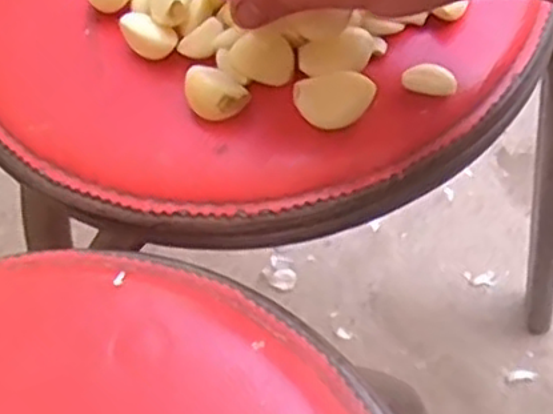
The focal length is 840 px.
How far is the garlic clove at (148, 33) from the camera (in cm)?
35.9
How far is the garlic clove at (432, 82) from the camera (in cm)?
33.8
